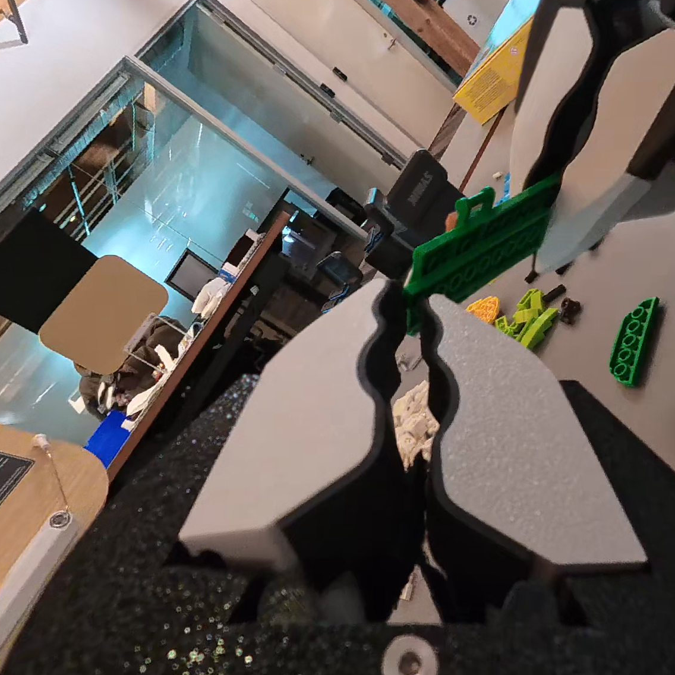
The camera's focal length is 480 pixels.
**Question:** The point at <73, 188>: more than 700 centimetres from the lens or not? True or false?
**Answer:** False.

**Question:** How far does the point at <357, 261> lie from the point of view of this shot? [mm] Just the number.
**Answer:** 4689

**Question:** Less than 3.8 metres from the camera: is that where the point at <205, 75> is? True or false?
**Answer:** False.

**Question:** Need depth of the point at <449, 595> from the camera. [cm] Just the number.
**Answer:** 20.9

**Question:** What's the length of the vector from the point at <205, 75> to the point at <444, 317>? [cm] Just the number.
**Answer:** 561.9

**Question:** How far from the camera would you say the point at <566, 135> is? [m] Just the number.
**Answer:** 0.174

